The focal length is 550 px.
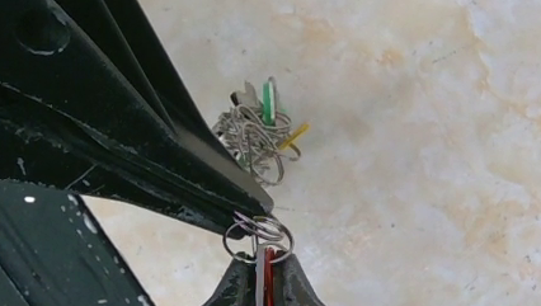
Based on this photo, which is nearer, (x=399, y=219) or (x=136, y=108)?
(x=136, y=108)

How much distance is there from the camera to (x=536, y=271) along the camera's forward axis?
35.4 centimetres

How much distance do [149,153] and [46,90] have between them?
0.091 ft

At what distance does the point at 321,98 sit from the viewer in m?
0.34

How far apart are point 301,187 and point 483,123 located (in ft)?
0.40

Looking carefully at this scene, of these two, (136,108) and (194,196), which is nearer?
(136,108)

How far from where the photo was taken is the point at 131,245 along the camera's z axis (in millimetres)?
348

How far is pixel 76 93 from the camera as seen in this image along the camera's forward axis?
10.6 centimetres

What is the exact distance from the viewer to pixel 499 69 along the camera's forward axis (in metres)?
0.34

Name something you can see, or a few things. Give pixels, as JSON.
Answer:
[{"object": "green key", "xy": [266, 100]}]

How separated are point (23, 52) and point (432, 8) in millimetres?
291

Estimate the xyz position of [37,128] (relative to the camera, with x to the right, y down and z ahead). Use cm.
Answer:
(-4.6, -0.5, 10.9)

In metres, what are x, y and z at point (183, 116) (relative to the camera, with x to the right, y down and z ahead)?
(-0.024, -0.010, 0.154)

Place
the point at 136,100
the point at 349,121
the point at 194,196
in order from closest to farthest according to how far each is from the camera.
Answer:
the point at 136,100 → the point at 194,196 → the point at 349,121

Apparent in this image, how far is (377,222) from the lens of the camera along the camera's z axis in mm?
349

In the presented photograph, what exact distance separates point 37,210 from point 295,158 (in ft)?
0.54

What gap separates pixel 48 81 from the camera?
0.10 metres

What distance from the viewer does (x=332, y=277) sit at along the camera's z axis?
352 millimetres
